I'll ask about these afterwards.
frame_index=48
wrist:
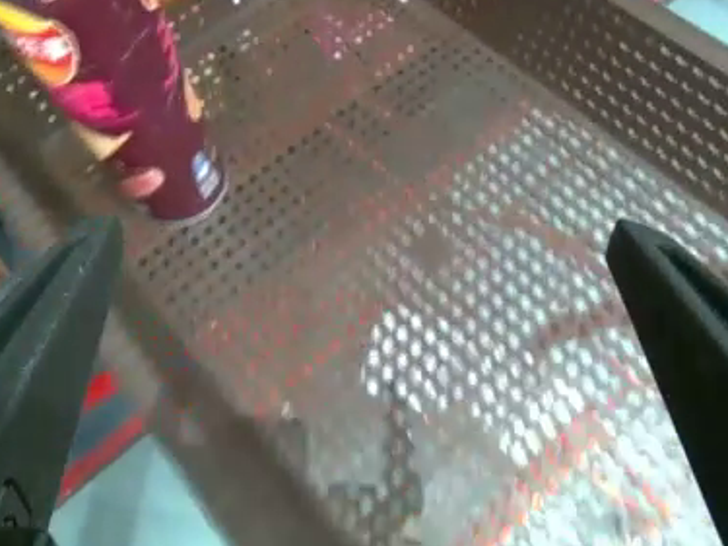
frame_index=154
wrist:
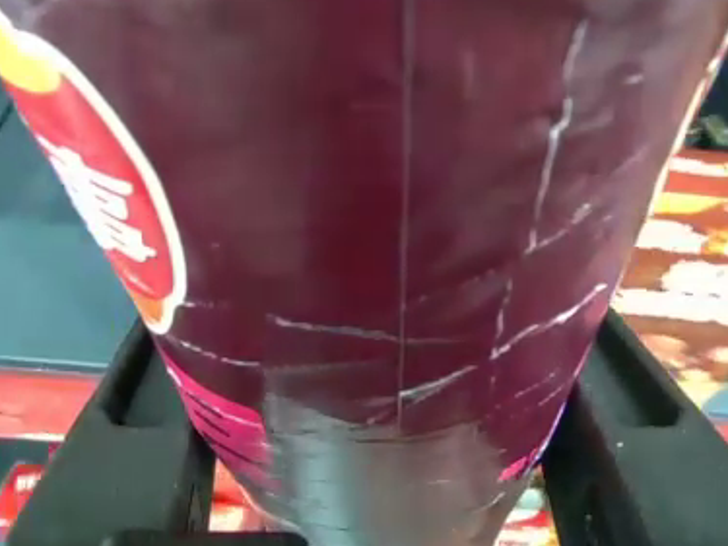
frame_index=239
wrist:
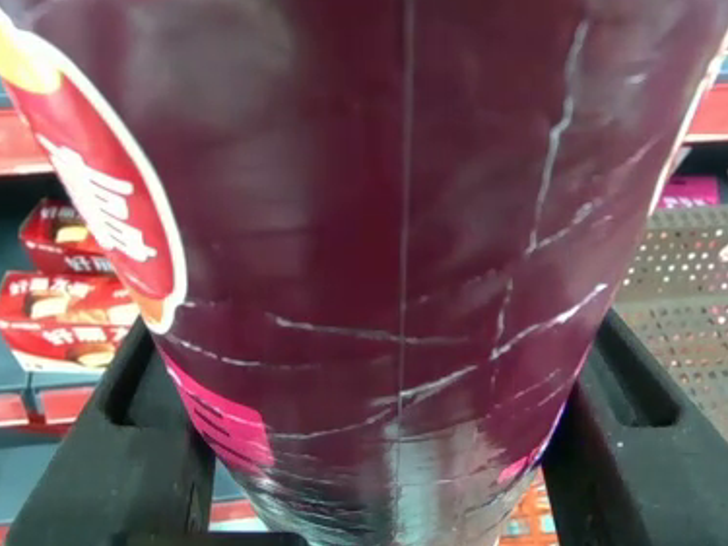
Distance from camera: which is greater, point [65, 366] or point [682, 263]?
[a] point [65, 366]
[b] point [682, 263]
[a]
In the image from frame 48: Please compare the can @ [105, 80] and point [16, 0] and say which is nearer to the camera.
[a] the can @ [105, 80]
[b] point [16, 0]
[b]
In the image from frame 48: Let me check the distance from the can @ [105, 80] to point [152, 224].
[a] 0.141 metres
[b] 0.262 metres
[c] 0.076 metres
[a]
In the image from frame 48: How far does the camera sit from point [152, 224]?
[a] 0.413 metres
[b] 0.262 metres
[a]
